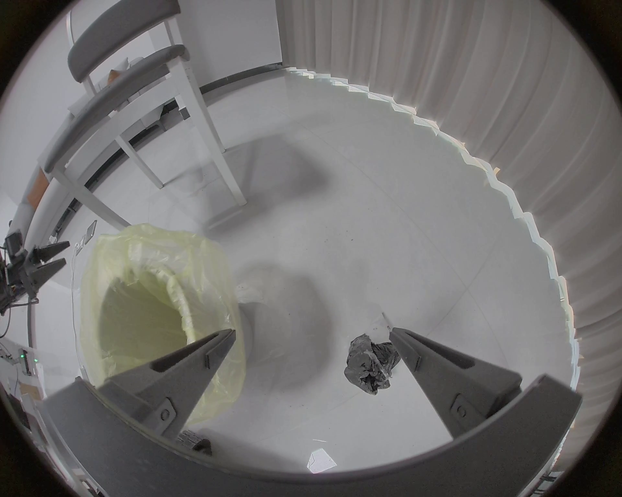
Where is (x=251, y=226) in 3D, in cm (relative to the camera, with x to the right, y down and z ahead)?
(-17.4, -6.2, 46.9)

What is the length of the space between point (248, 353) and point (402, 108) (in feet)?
4.697

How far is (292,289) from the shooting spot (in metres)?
0.393

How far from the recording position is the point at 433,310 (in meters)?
0.351

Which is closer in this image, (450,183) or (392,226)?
(392,226)

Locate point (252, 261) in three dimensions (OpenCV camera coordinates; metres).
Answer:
(-0.154, 0.034, 0.426)

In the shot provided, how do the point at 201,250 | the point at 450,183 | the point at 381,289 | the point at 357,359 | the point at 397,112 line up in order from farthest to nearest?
the point at 397,112, the point at 450,183, the point at 381,289, the point at 357,359, the point at 201,250

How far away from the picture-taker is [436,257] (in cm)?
40.8

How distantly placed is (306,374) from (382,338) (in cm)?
18.7

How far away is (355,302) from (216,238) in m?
0.423

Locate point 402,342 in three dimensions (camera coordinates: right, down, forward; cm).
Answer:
(5.1, 5.3, 8.0)

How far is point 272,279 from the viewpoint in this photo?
0.405 metres

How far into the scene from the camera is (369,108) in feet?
2.613

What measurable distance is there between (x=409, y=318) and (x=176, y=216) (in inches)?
31.22

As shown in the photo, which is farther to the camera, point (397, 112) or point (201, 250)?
point (397, 112)

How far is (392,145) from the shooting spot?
2.042 ft

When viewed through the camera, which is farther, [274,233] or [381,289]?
[274,233]

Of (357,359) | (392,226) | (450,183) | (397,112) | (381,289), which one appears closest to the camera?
(357,359)

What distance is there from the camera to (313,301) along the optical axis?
14.93 inches

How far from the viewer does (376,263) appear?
16.16 inches

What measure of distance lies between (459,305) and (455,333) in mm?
78

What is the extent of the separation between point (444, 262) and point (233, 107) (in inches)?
57.32

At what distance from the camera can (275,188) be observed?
52.6 centimetres
